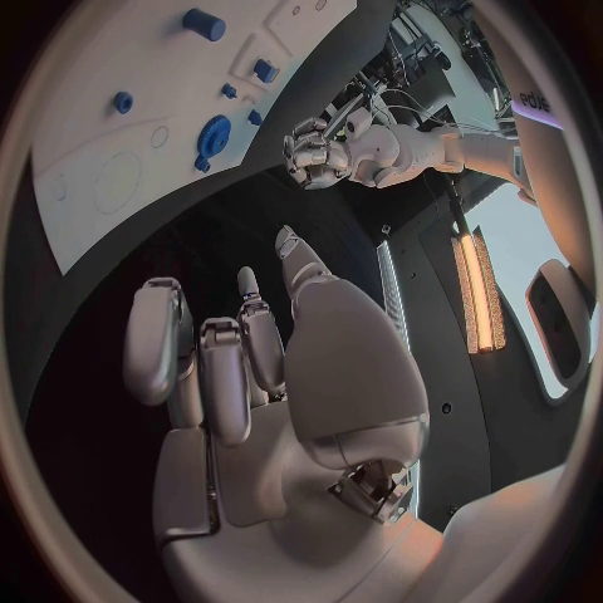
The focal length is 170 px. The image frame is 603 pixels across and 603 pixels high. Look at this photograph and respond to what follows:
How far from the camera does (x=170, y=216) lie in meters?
0.261

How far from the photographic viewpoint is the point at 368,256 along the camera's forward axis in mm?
2289

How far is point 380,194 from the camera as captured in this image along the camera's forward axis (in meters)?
2.282

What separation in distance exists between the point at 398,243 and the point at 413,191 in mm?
765

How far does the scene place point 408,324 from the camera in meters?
1.557

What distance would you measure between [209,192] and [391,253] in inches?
106.57

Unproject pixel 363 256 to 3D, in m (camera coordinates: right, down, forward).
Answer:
(0.877, -0.472, 2.104)

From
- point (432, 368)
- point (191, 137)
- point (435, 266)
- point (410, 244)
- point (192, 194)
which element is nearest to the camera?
point (191, 137)

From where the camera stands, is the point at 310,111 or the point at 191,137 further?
the point at 310,111

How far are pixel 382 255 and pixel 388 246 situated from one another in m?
0.176

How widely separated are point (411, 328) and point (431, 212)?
5.674ft

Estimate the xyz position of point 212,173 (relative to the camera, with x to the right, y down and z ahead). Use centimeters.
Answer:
(-18.1, -22.0, 30.0)

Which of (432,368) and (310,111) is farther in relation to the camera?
(432,368)

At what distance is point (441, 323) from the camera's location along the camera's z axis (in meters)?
1.252

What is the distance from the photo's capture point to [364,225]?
102.99 inches

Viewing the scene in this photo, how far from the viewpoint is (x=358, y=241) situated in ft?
7.143

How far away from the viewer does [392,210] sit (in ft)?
7.830

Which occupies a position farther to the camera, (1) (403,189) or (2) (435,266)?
(1) (403,189)

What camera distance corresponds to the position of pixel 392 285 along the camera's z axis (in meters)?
2.047

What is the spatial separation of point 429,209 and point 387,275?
127.8 cm

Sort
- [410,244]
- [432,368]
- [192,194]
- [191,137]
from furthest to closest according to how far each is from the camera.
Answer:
[410,244], [432,368], [192,194], [191,137]

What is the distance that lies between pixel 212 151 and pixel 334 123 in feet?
5.176

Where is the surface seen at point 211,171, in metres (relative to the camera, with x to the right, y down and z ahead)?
(-0.172, -0.210, 0.278)
